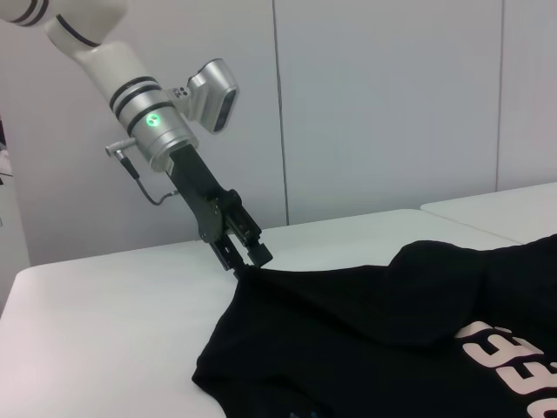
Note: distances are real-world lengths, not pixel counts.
- d(the spot at pixel (86, 313), the spot at pixel (318, 374)): 10.5 inches.
- closer one (the spot at pixel (86, 313), the spot at pixel (245, 250)): The spot at pixel (86, 313).
- the spot at pixel (426, 207) depth estimate: 34.4 inches.
- the spot at pixel (318, 374) depth (from camera): 14.9 inches.
- depth at the spot at pixel (257, 345): 16.7 inches.
- the spot at pixel (485, 219) or the spot at pixel (128, 321) nearer camera: The spot at pixel (128, 321).
- the spot at pixel (426, 207) to the spot at pixel (245, 250) dist: 13.6 inches.
